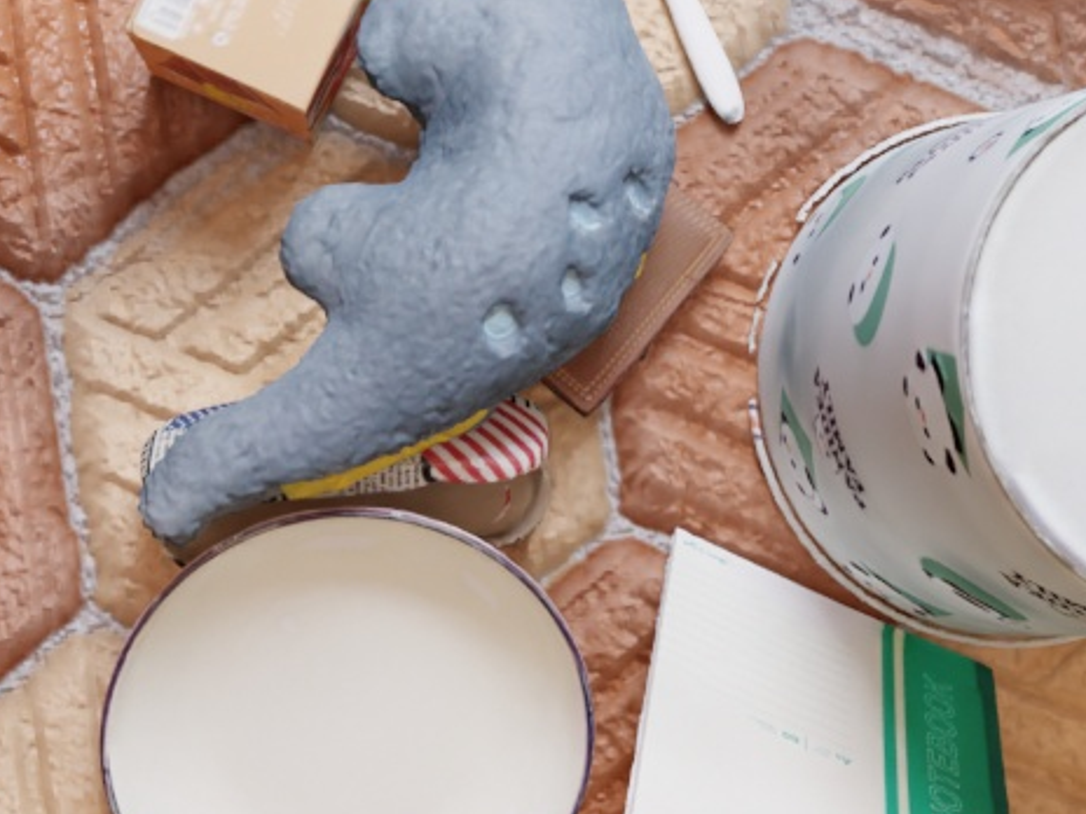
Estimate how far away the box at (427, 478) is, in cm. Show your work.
Opposite edges: (142, 468), (549, 450)
True size ≈ 16.2 cm
Size in the image = sqrt((549 - 142)^2 + (468 - 450)^2) = 407 px
Focal length ≈ 2150 px
Depth = focal length * true size / size in the image = 2150 * 16.2 / 407 = 85.6 cm
